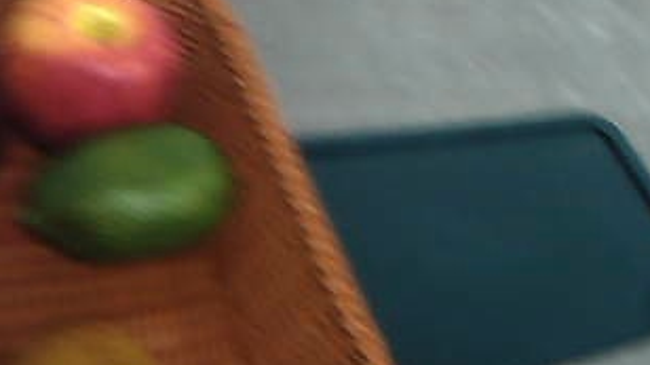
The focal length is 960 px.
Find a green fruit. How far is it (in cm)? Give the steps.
Pixel: (136, 193)
Edge pixels: (22, 215), (229, 174)
Size in pixels = √((229 − 22)² + (215 − 174)²) = 211 px
Real size ≈ 8.3 cm
Depth = focal length × real size / size in pixels = 960 × 8.3 / 211 = 37.8 cm
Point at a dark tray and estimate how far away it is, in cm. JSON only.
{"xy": [515, 245], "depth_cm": 53.0}
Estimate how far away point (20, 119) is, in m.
0.410
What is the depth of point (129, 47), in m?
0.406
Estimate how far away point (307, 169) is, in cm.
50.5
